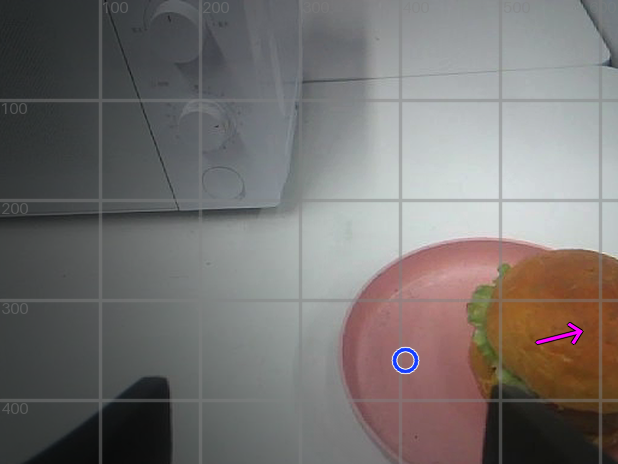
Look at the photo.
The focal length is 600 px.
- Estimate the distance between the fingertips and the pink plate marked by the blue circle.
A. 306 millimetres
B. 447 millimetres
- A
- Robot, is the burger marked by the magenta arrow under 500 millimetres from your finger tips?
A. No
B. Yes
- B
